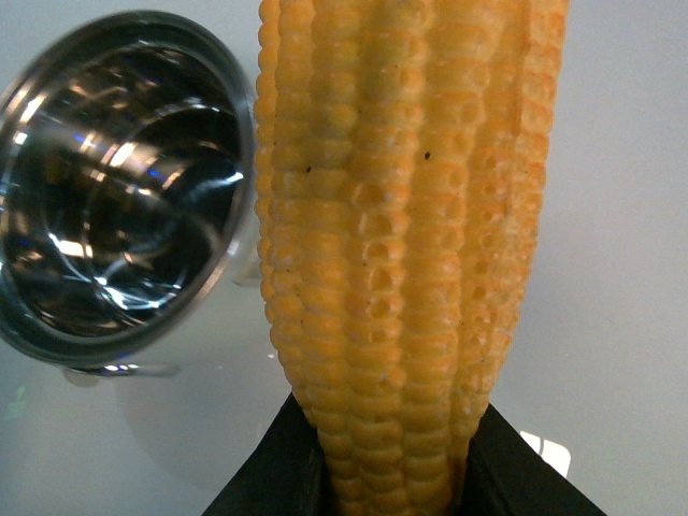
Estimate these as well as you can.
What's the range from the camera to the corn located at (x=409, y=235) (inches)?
2.4
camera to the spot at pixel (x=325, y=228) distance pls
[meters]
0.064
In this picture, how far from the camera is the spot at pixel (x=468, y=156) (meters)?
0.062
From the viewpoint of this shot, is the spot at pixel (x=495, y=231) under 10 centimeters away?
Yes.
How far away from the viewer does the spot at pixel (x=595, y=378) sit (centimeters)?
29.2
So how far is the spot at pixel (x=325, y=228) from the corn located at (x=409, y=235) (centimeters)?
1.2
